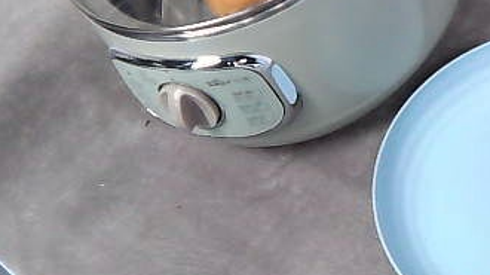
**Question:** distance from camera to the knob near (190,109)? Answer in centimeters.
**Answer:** Around 39.6 centimeters.

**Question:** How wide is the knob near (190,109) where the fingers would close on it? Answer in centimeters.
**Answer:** My estimate is 3.9 centimeters.

